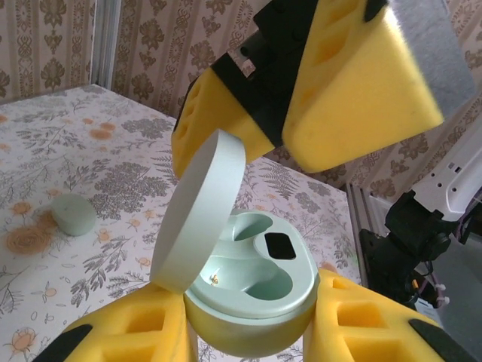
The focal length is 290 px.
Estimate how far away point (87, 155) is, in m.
0.497
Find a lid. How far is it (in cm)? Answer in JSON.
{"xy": [201, 204], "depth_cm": 6.5}
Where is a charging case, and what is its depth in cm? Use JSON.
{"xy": [242, 265], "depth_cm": 8.2}
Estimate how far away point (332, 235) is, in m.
0.554
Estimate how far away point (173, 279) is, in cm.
6.8
